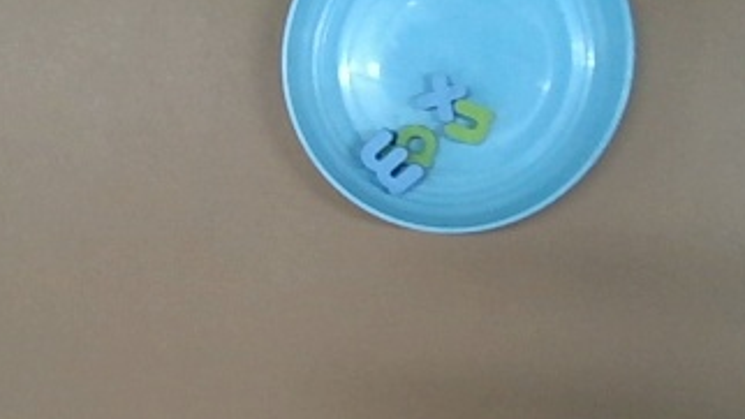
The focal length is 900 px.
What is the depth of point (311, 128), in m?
0.54
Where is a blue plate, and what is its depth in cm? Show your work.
Pixel: (456, 28)
Opposite edges: (283, 56), (632, 56)
Span in pixels = 632 - 283 = 349 px
Physical span ≈ 19.8 cm
Depth = focal length · physical span / span in pixels = 900 · 19.8 / 349 = 51.1 cm
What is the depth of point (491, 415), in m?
0.57
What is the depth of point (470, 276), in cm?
55.8
